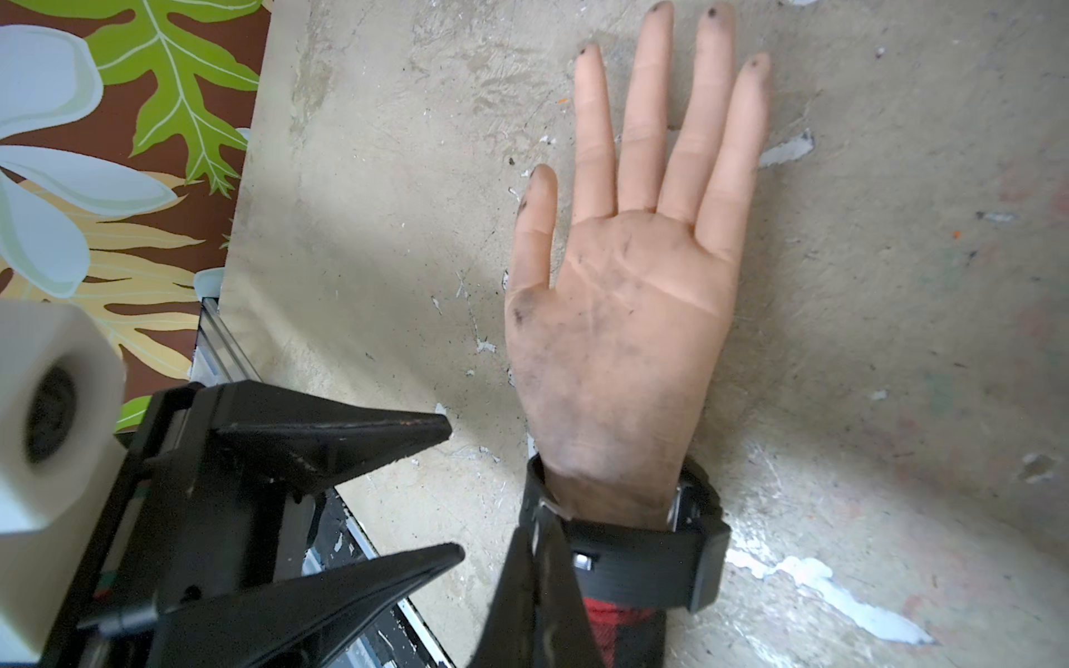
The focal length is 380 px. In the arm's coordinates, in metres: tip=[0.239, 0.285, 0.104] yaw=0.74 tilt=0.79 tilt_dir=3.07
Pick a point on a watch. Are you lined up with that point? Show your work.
Watch: at (648, 560)
Where the gripper would land if it went straight down: (602, 499)
Error right in the image ≈ 0.017 m
Error up in the image ≈ -0.014 m
Image right, in the arm's axes = (cos(yaw), sin(yaw)) = (cos(0.74), sin(0.74)) = (0.738, 0.674)
Image up, in the arm's axes = (-sin(yaw), cos(yaw)) = (-0.674, 0.738)
Move = error right × image right + error up × image up = 0.017 × (0.738, 0.674) + (-0.014) × (-0.674, 0.738) = (0.022, 0.001) m
New position = tip + move = (0.239, 0.285) + (0.022, 0.001) = (0.261, 0.286) m
Length of the move = √(0.022² + 0.001²) = 0.022 m
Lined up (within 0.02 m)? 0.022 ≥ 0.02, so no
